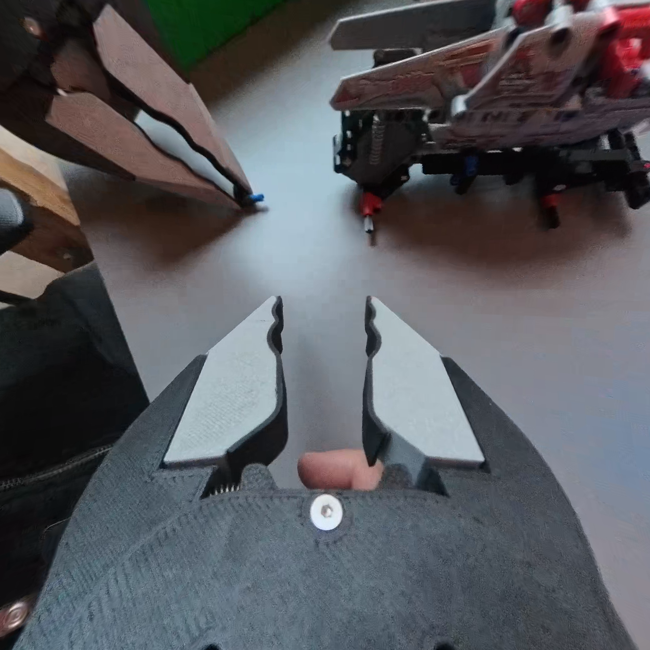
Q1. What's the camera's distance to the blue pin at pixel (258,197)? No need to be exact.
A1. Roughly 19 cm from the viewpoint.

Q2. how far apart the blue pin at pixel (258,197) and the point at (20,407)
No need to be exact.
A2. ~21 cm

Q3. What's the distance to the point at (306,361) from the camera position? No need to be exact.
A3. It's 17 cm away.

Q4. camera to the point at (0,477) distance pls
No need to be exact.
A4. 16 cm or so.

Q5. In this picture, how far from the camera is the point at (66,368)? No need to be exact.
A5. Close to 21 cm.

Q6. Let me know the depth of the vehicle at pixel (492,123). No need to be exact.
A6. About 12 cm from the camera.

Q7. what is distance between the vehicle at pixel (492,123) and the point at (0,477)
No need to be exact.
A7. My estimate is 32 cm.

